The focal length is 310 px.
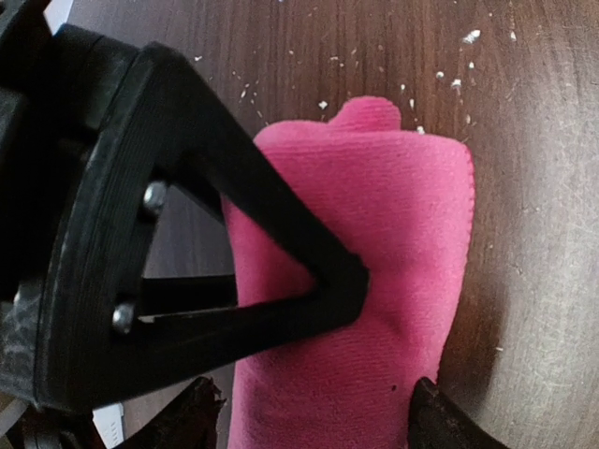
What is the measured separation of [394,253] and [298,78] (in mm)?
98

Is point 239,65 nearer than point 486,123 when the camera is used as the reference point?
No

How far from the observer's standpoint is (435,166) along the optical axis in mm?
79

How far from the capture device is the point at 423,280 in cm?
8.5

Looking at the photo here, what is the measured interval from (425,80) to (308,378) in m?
0.11

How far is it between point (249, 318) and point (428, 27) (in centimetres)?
12.5

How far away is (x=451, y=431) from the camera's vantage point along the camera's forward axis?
0.197 ft

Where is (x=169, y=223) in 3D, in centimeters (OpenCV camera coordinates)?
(-8.9, -0.7, 19.1)

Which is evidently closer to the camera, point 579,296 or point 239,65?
point 579,296

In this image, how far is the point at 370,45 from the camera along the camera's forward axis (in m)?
0.12

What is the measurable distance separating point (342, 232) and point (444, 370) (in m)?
0.08

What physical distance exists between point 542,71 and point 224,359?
0.14 meters

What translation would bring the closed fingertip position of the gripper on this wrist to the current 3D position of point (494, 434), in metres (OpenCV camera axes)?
(0.078, 0.032, 0.006)

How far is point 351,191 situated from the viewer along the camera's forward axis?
8.1 cm

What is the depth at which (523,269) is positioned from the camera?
94 millimetres

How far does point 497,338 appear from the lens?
10.0 cm

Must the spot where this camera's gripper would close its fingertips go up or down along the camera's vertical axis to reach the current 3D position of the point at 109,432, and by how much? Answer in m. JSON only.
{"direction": "down", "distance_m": 0.174}

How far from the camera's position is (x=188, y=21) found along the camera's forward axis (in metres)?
0.18

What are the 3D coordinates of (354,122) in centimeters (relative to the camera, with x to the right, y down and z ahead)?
(1.2, -3.0, 8.0)

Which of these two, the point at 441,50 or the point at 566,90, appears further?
the point at 441,50

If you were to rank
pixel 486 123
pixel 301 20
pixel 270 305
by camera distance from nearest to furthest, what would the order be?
1. pixel 270 305
2. pixel 486 123
3. pixel 301 20

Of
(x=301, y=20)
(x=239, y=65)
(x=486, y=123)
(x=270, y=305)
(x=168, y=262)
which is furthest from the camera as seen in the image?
(x=168, y=262)

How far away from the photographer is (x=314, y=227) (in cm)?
7.5

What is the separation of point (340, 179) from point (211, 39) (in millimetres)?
154

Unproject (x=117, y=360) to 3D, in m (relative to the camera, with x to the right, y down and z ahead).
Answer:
(-0.033, 0.022, 0.045)

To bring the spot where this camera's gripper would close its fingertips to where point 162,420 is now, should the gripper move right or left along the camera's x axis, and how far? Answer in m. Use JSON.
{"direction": "left", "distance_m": 0.038}

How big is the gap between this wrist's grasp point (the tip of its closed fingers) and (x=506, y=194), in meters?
0.10
